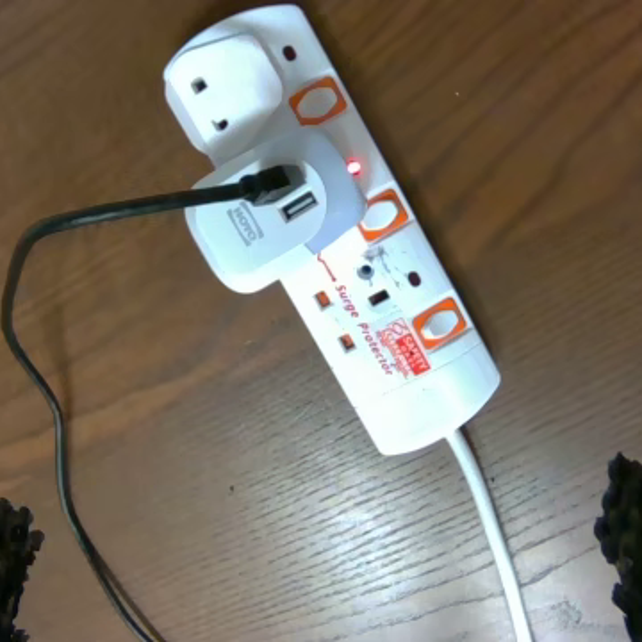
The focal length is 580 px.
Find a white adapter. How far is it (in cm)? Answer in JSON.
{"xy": [257, 239], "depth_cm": 22.6}
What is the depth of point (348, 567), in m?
0.32
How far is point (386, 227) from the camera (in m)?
0.25
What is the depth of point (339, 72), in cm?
26.2
